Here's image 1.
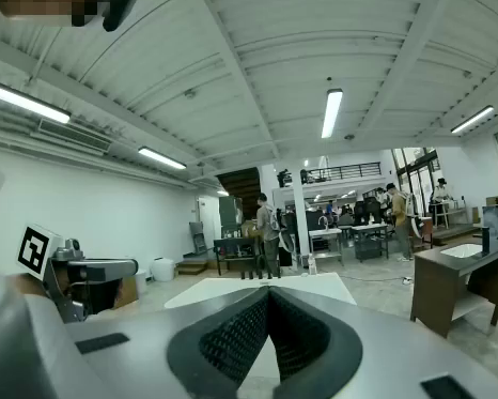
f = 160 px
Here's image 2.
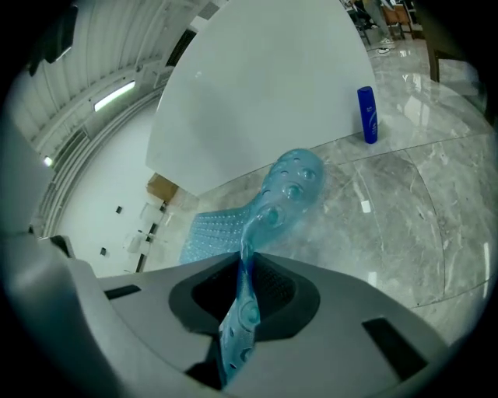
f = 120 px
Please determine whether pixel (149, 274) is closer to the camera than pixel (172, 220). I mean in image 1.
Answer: Yep.
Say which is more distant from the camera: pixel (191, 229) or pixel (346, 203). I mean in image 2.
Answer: pixel (191, 229)
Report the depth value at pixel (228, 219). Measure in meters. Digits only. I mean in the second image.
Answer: 0.6
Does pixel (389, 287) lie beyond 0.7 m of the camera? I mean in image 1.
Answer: Yep.
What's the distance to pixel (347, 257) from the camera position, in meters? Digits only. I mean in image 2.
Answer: 0.2
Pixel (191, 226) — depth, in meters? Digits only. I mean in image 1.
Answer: 5.1
